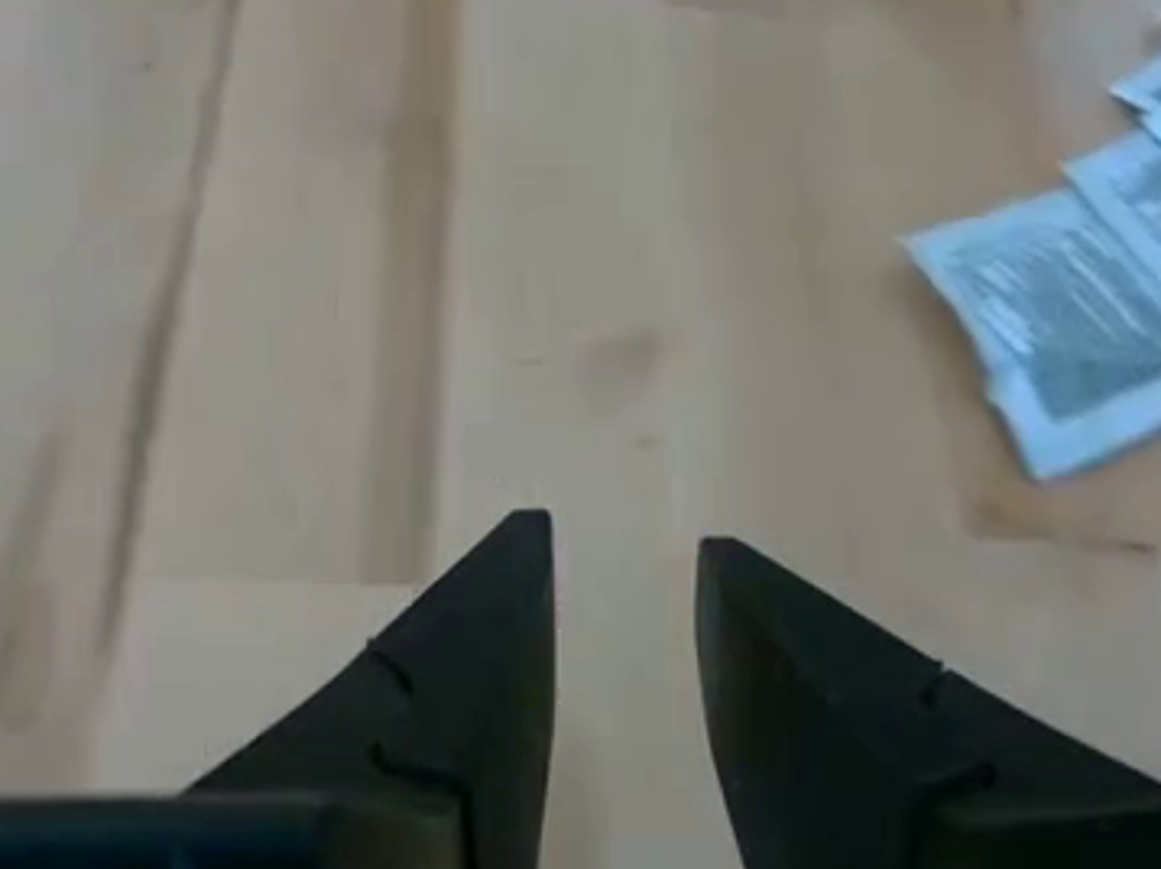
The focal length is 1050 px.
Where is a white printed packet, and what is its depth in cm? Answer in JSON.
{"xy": [1104, 368], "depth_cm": 18.9}
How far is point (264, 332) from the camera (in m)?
0.171
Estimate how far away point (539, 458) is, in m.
0.166
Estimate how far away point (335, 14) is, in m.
0.210
